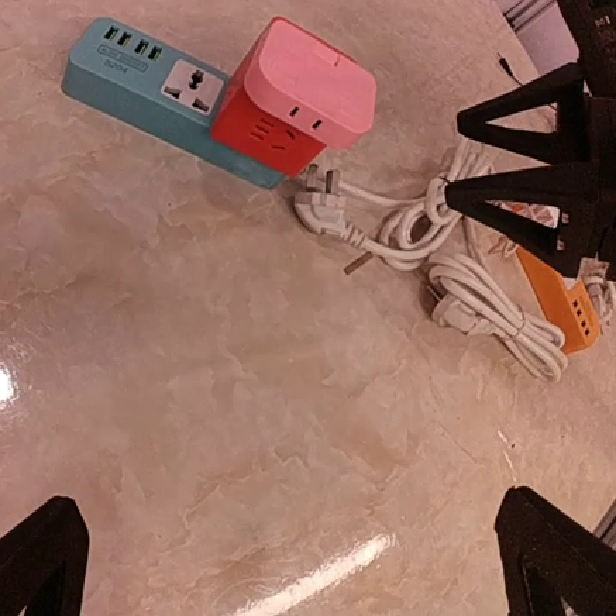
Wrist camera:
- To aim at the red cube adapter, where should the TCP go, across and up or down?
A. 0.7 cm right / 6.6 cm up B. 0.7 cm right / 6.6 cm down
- A
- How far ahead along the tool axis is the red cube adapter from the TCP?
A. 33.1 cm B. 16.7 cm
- B
